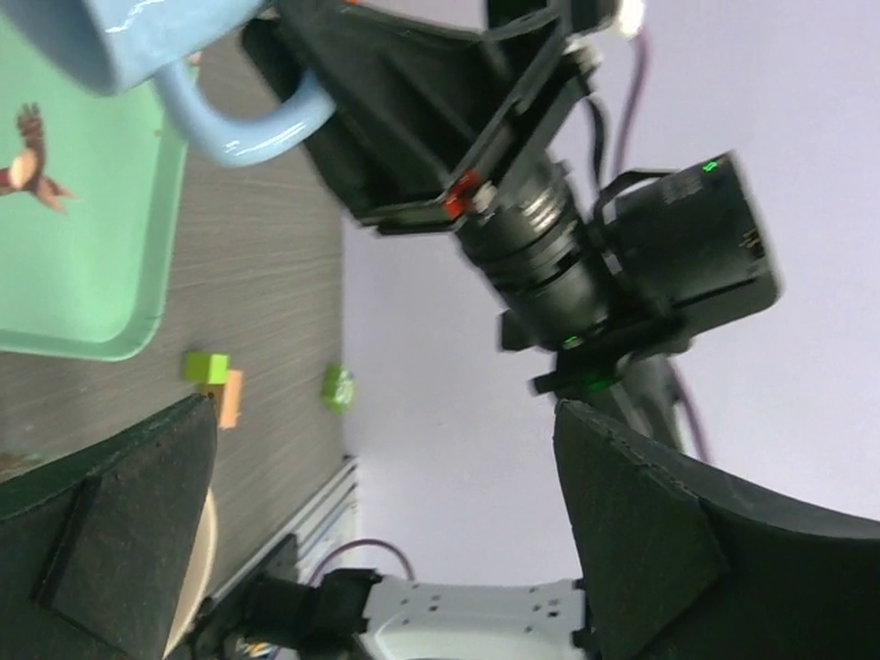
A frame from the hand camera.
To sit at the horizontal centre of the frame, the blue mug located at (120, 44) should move right.
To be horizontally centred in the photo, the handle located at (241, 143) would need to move right.
